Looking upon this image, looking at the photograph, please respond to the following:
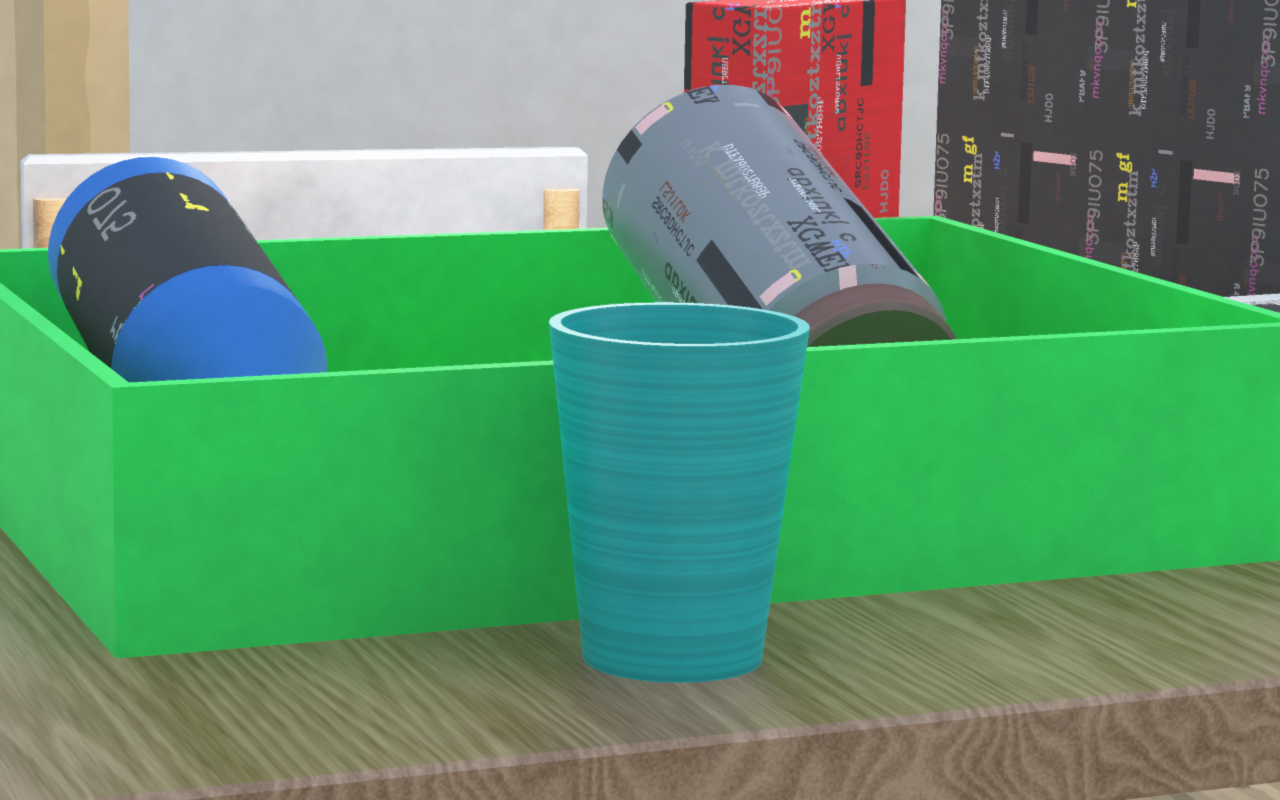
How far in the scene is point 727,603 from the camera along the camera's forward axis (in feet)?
2.809

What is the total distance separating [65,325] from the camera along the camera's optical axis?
1.109m

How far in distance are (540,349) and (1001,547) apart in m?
0.261

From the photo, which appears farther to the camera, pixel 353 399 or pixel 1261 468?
pixel 1261 468

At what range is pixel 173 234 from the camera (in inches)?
39.38

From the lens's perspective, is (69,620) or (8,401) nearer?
(69,620)

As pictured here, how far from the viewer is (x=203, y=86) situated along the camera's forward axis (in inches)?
187.06

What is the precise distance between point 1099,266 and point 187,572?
1.246 feet

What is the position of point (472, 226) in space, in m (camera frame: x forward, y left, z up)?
(2.403, 0.126, 0.130)

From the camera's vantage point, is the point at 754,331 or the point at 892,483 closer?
the point at 754,331

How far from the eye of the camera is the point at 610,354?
837mm

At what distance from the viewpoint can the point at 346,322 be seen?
114.7cm

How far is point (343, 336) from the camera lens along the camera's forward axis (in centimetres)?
114.8

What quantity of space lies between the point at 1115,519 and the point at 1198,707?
128 millimetres

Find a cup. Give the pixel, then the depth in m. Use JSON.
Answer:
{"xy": [676, 479], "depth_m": 0.842}

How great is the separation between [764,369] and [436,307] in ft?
1.102

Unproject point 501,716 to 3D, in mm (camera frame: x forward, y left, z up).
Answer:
(825, 36, -81)

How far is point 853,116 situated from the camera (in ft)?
4.091
